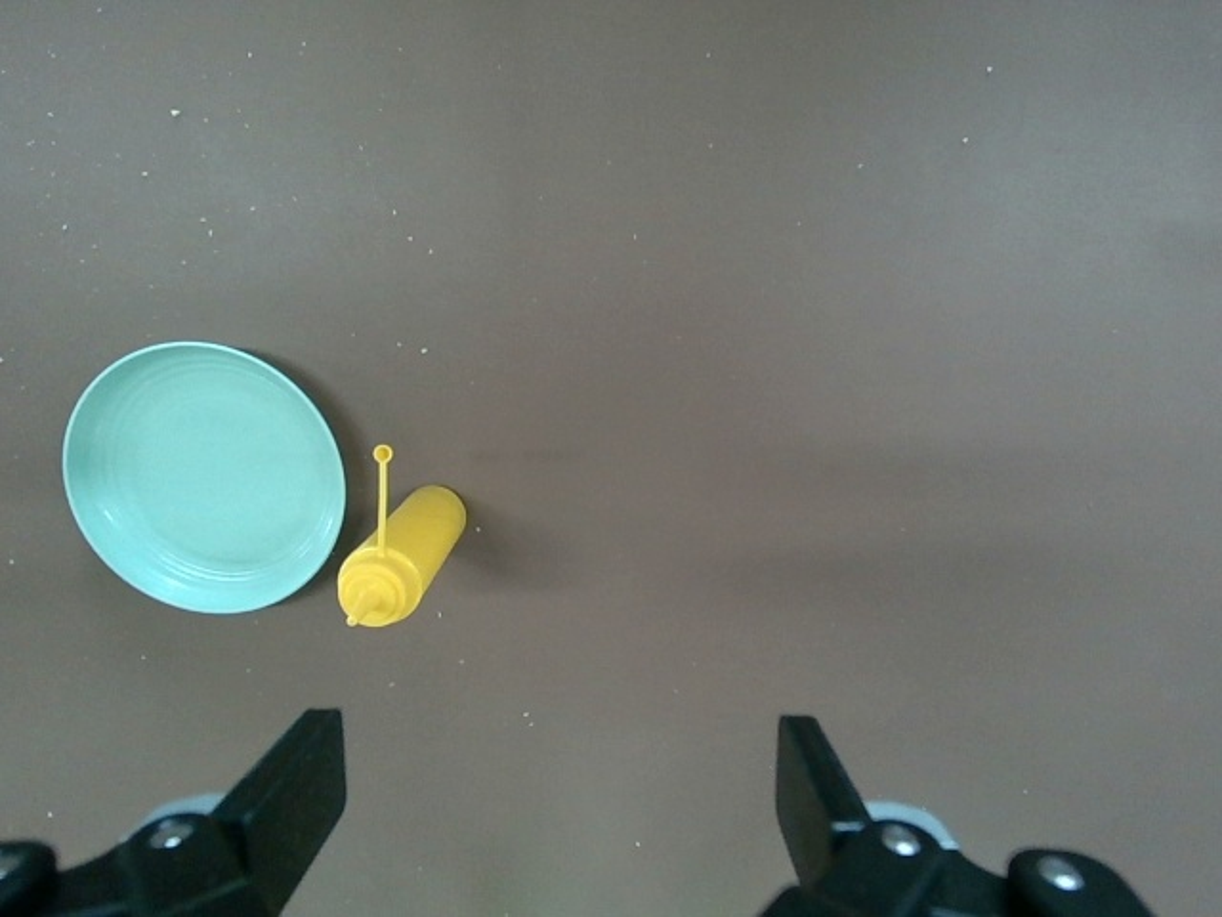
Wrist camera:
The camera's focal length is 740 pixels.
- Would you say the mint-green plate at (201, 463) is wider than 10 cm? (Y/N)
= Y
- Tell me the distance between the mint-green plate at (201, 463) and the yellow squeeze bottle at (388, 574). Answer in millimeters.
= 230
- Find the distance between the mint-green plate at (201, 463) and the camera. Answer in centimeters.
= 53.6
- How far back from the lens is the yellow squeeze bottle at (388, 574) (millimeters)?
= 404
